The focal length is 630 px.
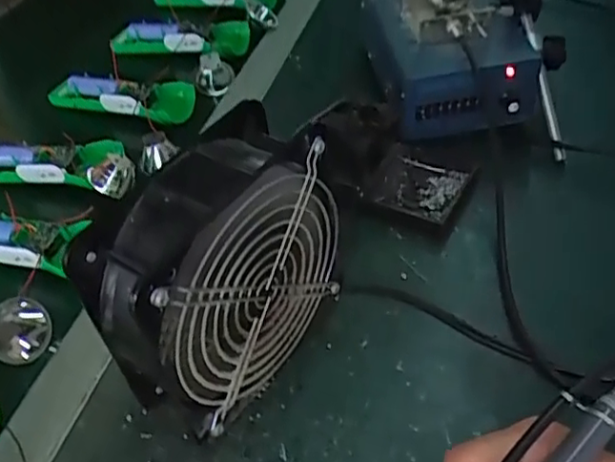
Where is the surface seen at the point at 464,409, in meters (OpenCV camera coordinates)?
(0.092, 0.105, 0.369)

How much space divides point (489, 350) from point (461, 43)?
0.195 meters

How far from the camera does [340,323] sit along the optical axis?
0.412 m

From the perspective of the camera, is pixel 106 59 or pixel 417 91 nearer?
pixel 417 91

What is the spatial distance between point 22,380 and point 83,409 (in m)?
0.068

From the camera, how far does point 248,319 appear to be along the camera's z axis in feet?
1.114

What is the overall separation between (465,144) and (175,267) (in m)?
0.289

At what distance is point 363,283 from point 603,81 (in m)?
0.329

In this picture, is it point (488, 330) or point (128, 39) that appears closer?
point (488, 330)

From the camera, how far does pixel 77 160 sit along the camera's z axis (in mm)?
510

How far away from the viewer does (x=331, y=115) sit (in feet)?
1.426

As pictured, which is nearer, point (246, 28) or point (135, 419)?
point (135, 419)

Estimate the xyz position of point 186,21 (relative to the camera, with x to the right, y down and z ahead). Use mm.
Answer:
(-109, -189, 568)

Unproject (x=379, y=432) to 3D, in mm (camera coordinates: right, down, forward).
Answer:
(42, 117, 366)

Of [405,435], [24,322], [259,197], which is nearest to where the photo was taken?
[259,197]

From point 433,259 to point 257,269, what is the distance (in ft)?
0.516

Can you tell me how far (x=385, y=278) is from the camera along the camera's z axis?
0.433 metres

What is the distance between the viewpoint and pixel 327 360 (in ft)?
1.300

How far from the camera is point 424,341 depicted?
1.309 feet

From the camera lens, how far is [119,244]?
0.296 m

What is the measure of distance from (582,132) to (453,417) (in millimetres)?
463

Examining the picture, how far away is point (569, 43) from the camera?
0.454 meters

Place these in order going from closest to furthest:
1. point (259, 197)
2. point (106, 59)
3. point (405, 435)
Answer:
1. point (259, 197)
2. point (405, 435)
3. point (106, 59)
